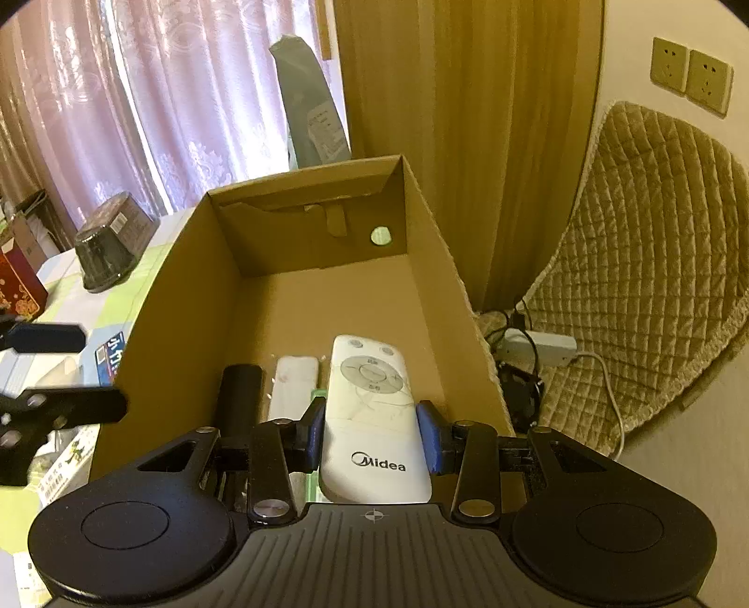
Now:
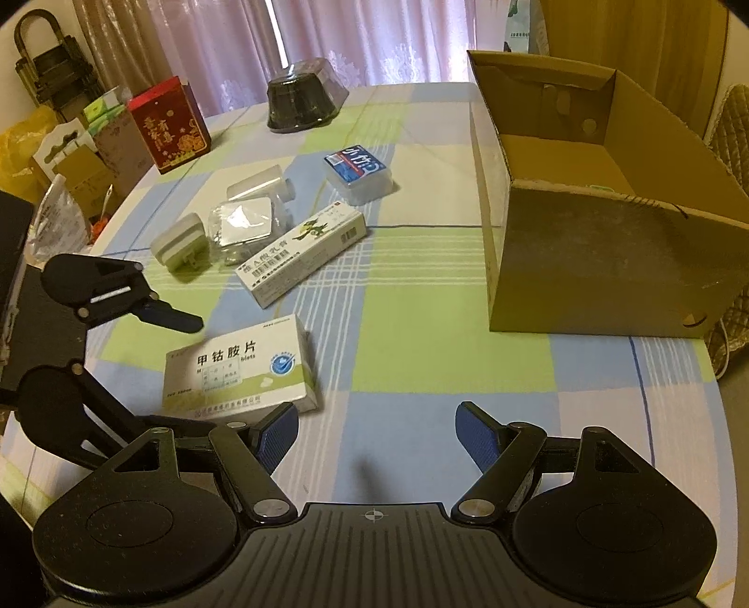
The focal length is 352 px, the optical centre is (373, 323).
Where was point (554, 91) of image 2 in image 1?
[321, 211]
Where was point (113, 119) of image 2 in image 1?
out of view
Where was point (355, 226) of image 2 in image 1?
hidden
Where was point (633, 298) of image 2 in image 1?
hidden
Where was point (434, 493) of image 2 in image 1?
out of view
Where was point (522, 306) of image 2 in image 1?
hidden
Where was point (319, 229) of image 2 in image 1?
[79, 453]
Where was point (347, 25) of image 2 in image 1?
[204, 110]
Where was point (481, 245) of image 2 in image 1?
hidden
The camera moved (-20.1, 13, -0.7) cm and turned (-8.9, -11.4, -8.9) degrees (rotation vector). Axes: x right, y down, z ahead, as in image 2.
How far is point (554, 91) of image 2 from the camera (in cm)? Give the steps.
In image 1: (321, 211)
Lens distortion: too large to triangulate
Depth ≈ 33.9 cm
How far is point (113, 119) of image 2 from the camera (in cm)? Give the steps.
In image 1: out of view, so can't triangulate
Depth ≈ 84.5 cm
